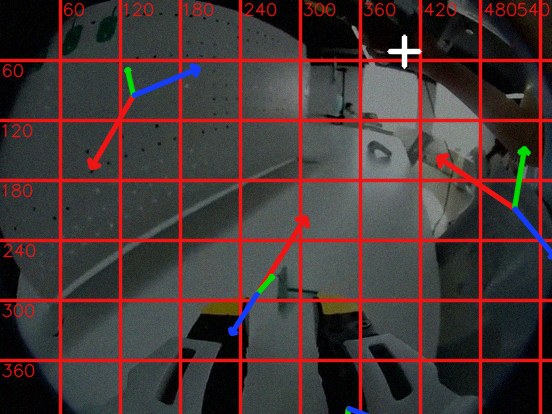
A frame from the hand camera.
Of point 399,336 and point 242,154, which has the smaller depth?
That's point 399,336.
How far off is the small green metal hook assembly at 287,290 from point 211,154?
~240 mm
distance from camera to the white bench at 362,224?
About 265 mm.
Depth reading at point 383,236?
Its depth is about 238 mm.
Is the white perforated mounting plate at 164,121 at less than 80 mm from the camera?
no
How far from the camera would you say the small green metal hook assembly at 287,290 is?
167 mm.
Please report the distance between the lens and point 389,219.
The camera is 276 mm from point 389,219.
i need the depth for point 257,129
Around 353 mm.
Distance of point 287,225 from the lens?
Roughly 262 mm.
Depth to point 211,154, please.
That's 283 mm.
